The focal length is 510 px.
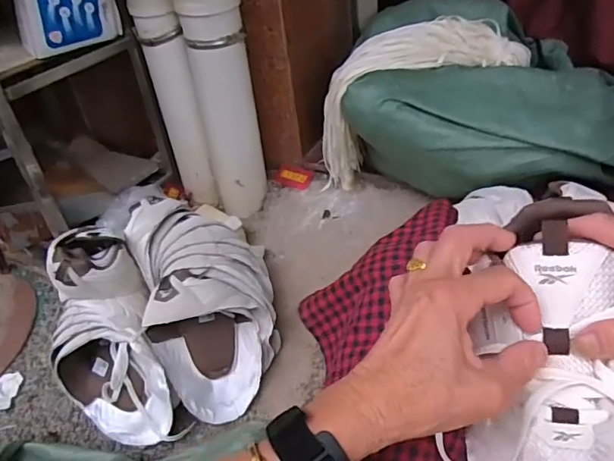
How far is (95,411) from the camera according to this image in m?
0.882

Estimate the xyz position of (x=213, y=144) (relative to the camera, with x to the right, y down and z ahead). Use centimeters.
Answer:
(-19.6, -18.0, 107.5)

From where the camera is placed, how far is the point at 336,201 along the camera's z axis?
1.094 metres

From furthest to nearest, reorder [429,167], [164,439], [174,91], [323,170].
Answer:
[323,170], [174,91], [429,167], [164,439]

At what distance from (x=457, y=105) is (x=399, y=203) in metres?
0.262

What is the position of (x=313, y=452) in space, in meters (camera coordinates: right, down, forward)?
(0.003, 0.116, 0.269)

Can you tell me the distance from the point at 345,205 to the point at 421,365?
0.803 m

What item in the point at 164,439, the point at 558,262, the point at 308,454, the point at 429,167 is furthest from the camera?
the point at 429,167

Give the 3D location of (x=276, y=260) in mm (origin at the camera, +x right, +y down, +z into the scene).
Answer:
(-63, 61, 1050)

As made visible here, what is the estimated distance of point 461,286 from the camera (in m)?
0.299

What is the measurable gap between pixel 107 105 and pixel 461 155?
101.4 centimetres

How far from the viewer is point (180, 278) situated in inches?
33.59

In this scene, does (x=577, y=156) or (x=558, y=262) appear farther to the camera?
(x=577, y=156)

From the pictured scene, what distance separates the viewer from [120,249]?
0.904 meters

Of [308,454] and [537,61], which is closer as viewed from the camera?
[308,454]

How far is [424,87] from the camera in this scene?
0.850 m

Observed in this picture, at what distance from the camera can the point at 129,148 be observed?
1.520 metres

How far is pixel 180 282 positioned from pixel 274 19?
20.86 inches

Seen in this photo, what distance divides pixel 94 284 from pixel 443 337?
722mm

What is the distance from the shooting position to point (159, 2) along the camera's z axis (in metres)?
0.915

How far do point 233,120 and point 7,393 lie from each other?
65.6 centimetres

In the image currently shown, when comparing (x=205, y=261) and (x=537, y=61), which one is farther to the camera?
(x=537, y=61)

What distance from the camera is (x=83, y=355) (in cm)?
89.3
